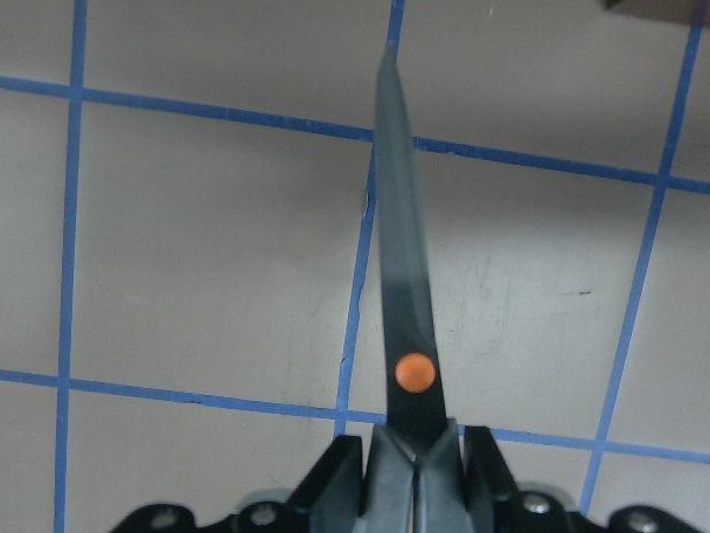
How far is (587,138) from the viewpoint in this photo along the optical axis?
43.8cm

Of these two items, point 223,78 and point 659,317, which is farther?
point 659,317

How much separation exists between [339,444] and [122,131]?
37.1 cm

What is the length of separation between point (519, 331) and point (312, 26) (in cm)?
30.4

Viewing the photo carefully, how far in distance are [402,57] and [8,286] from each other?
37.3 centimetres

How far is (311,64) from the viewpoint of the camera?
0.424 metres

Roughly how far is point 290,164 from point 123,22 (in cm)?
16.4

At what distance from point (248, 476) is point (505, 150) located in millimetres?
362

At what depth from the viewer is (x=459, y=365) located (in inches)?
18.60

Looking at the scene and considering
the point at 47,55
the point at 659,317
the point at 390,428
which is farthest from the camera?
the point at 659,317

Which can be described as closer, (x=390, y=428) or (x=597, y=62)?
(x=390, y=428)

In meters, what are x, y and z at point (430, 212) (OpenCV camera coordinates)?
(0.063, -0.045, 0.447)

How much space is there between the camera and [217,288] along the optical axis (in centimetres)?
45.6

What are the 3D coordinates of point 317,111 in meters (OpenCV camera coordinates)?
(-0.030, -0.123, 0.431)

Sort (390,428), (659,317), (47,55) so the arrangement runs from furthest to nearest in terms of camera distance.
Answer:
1. (659,317)
2. (47,55)
3. (390,428)

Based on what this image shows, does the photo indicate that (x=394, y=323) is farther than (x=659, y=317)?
No

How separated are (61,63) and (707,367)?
600mm

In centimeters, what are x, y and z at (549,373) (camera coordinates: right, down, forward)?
(17.2, 9.5, 47.5)

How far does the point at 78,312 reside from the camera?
18.04 inches

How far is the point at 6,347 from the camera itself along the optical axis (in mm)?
463

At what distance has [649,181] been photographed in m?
0.445

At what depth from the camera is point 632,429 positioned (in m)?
0.487

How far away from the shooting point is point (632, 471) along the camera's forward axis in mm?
495
